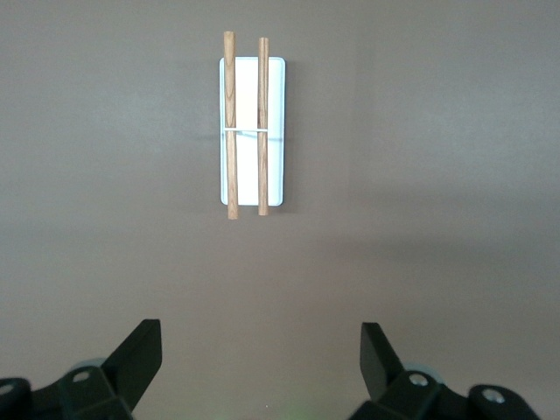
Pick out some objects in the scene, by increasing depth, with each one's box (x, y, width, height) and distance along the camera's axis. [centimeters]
1. wooden stick: [224, 32, 14, 188]; 42.2 cm
2. wooden stick: [257, 38, 12, 177]; 44.7 cm
3. white rectangular tray: [220, 57, 65, 149]; 54.8 cm

